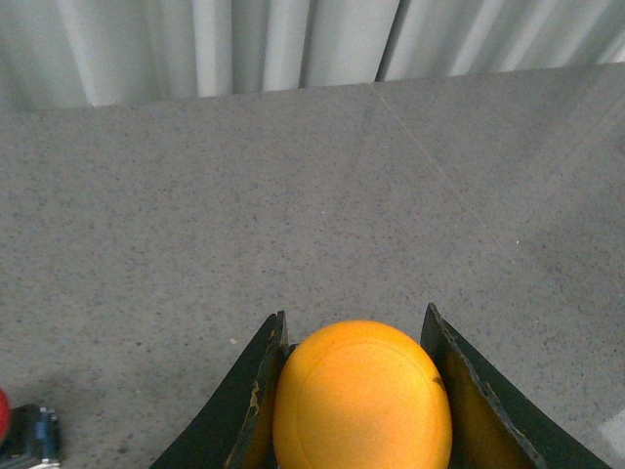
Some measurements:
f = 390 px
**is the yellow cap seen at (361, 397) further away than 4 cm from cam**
Yep.

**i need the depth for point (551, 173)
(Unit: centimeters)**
The estimated depth of point (551, 173) from the camera is 48.8 cm.

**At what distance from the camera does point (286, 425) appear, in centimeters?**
From where the picture was taken, point (286, 425) is about 7.6 cm away.

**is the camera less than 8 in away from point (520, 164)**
Nope.

